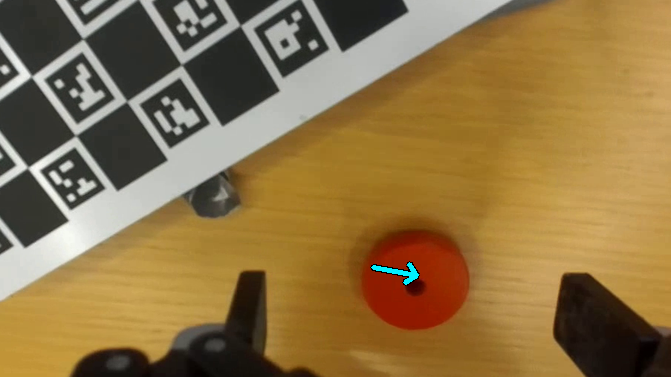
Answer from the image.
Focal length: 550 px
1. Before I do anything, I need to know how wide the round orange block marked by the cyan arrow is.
37 mm
